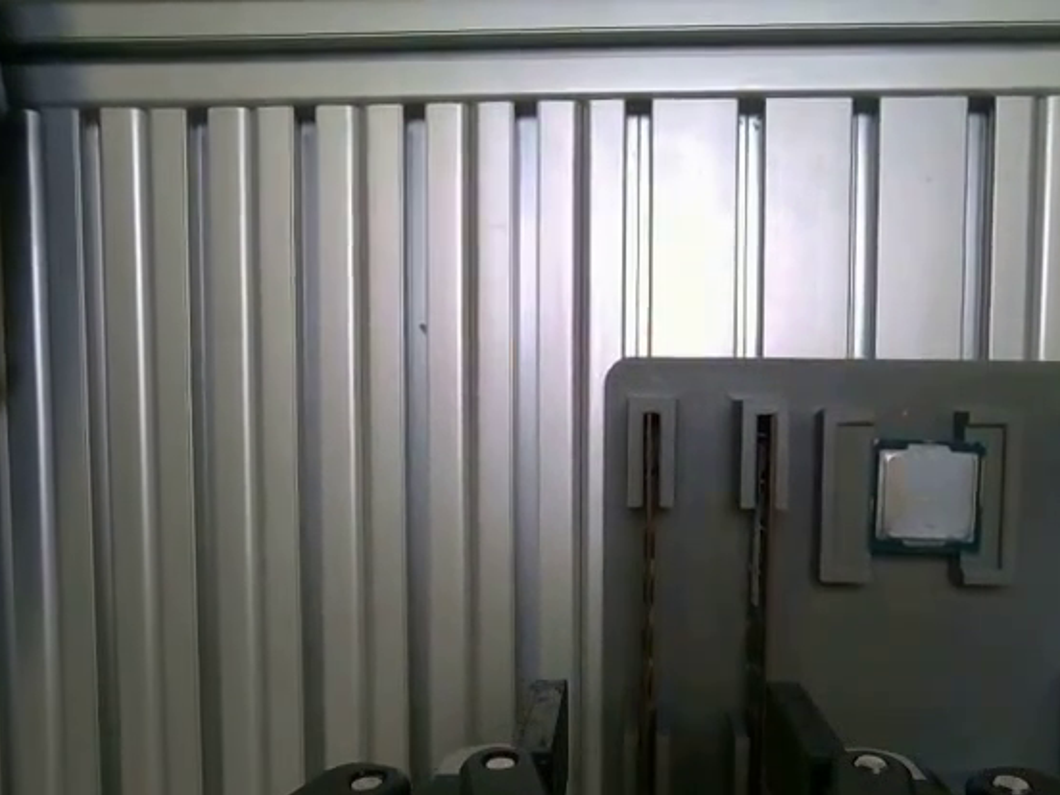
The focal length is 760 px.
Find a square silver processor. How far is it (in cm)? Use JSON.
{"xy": [926, 479], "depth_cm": 24.6}
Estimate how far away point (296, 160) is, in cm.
27.0
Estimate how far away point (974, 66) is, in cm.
25.8
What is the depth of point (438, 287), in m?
0.269
